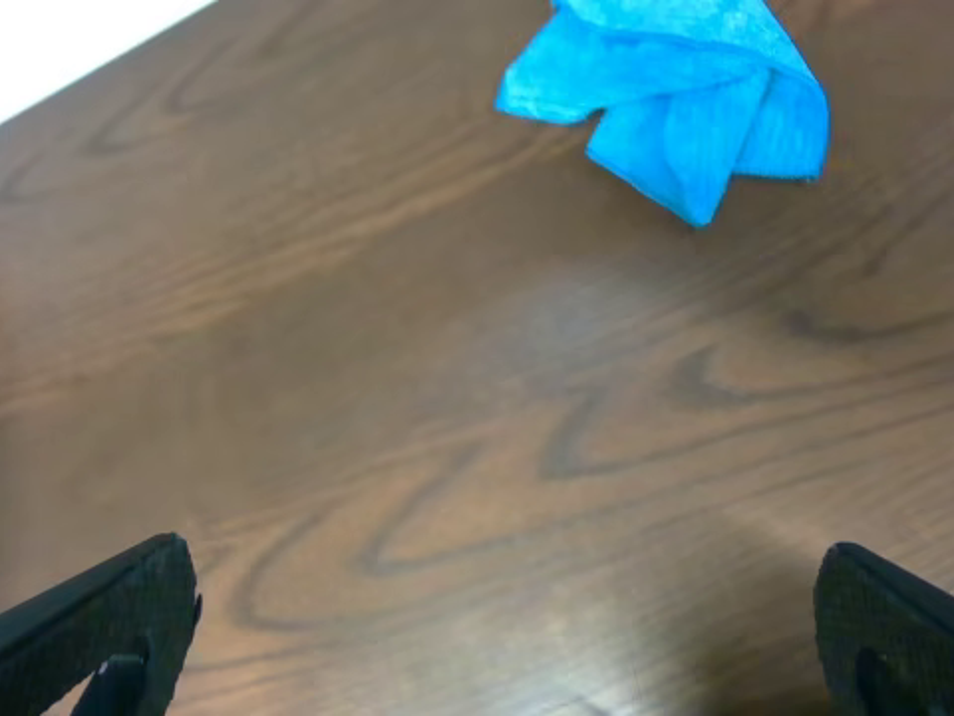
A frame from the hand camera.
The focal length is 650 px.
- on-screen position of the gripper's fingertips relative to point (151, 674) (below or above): Above.
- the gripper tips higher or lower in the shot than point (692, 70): Lower.
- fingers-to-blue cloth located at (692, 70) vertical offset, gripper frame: Up 66 mm.
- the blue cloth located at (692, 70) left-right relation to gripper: Right.
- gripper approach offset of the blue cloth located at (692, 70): 398 mm.
